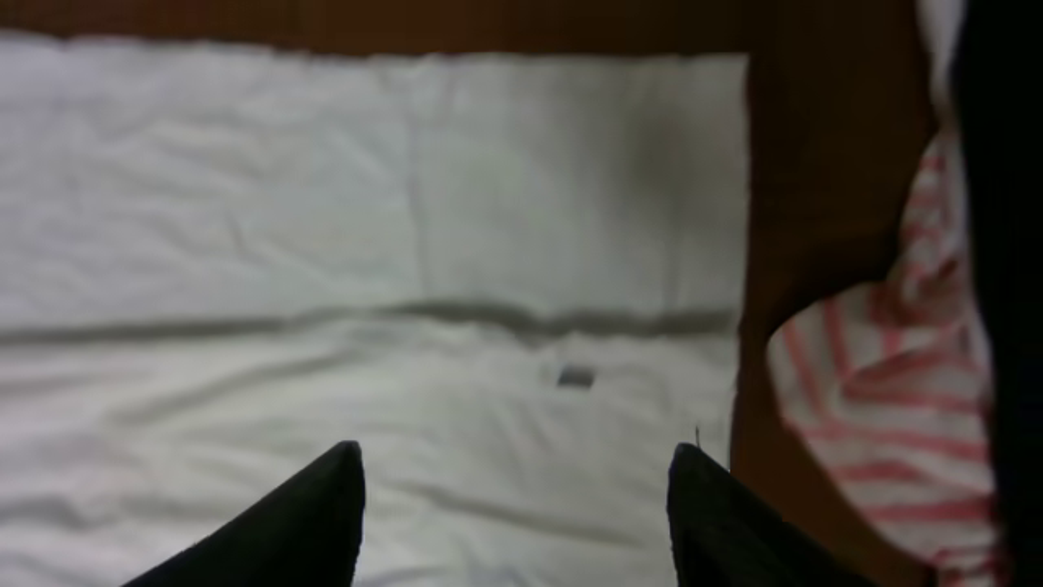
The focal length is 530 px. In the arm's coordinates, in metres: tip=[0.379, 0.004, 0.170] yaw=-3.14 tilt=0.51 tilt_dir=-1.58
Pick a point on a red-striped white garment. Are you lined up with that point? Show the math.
Red-striped white garment: at (877, 356)
Going straight down, the gripper lands at: (514, 386)
Error right in the image ≈ 0.160 m
Error up in the image ≈ 0.019 m
Image right, in the arm's axes = (cos(yaw), sin(yaw)) = (cos(-3.14), sin(-3.14)) = (-1.000, -0.002)
Image up, in the arm's axes = (-sin(yaw), cos(yaw)) = (0.002, -1.000)
Move = error right · image right + error up · image up = 0.160 · (-1.000, -0.002) + 0.019 · (0.002, -1.000) = (-0.160, -0.019) m
Target = tip + move = (0.379, 0.004) + (-0.160, -0.019) = (0.219, -0.015) m
Distance to move = √((-0.160)² + (-0.019)²) = 0.161 m
Lined up (within 0.02 m)? 0.161 ≥ 0.02, so no
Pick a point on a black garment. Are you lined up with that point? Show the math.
Black garment: at (998, 88)
Going straight down, the gripper lands at: (514, 386)
Error right in the image ≈ 0.227 m
Error up in the image ≈ 0.146 m
Image right, in the arm's axes = (cos(yaw), sin(yaw)) = (cos(-3.14), sin(-3.14)) = (-1.000, -0.002)
Image up, in the arm's axes = (-sin(yaw), cos(yaw)) = (0.002, -1.000)
Move = error right · image right + error up · image up = 0.227 · (-1.000, -0.002) + 0.146 · (0.002, -1.000) = (-0.227, -0.146) m
Target = tip + move = (0.379, 0.004) + (-0.227, -0.146) = (0.152, -0.142) m
Distance to move = √((-0.227)² + (-0.146)²) = 0.270 m
Lined up (within 0.02 m)? 0.270 ≥ 0.02, so no
